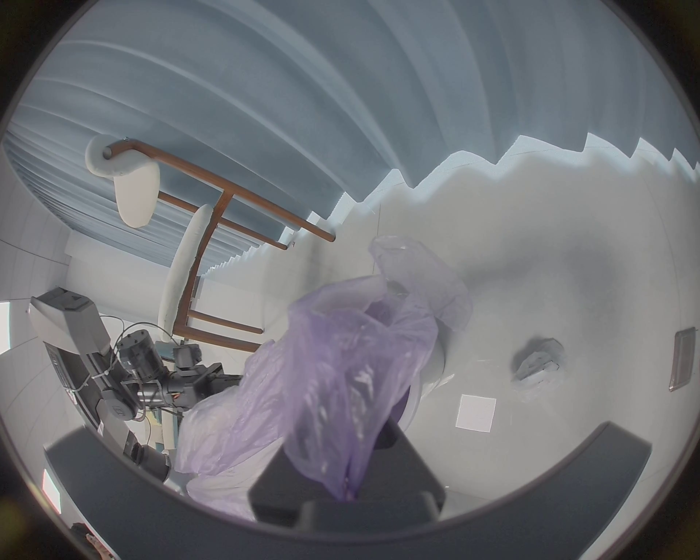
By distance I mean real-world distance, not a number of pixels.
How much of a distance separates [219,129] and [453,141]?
60.3 centimetres

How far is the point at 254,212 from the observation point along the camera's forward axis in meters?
0.755

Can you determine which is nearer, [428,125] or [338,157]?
[428,125]

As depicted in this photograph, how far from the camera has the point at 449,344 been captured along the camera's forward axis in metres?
0.349

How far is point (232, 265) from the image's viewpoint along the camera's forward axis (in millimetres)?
1482

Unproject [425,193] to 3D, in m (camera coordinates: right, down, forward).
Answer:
(0.213, -0.239, 0.474)

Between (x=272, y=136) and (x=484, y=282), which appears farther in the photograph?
(x=272, y=136)

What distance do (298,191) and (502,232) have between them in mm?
575

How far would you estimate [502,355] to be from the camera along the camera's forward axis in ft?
0.905

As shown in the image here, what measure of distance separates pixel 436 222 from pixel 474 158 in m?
0.217

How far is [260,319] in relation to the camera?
88.8 centimetres

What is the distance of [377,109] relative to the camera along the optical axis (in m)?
0.291

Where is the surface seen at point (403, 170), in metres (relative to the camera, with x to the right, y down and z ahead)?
(0.139, -0.277, 0.428)

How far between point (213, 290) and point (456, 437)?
7.422 feet

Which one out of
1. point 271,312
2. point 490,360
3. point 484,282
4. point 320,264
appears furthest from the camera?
point 271,312

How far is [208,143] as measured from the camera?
357 mm

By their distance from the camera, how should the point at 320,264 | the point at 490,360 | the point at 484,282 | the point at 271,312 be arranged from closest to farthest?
the point at 490,360, the point at 484,282, the point at 320,264, the point at 271,312

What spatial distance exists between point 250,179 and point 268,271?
1.678 feet

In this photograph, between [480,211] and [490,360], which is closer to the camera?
[490,360]

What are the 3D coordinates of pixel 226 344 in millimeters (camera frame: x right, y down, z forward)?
(-316, 166, 422)

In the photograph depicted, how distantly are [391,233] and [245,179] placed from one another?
1.687 feet

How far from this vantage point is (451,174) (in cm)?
43.1

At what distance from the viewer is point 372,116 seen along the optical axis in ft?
0.979
